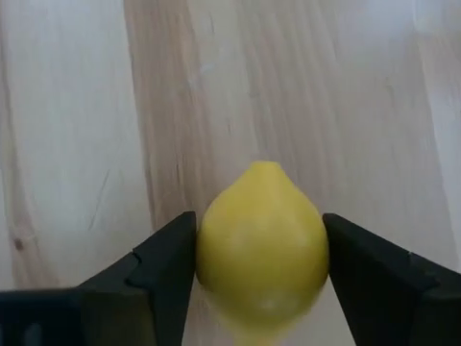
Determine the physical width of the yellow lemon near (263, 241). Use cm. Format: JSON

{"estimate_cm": 4.1}

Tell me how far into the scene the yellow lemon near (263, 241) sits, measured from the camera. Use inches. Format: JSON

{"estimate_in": 3.4}

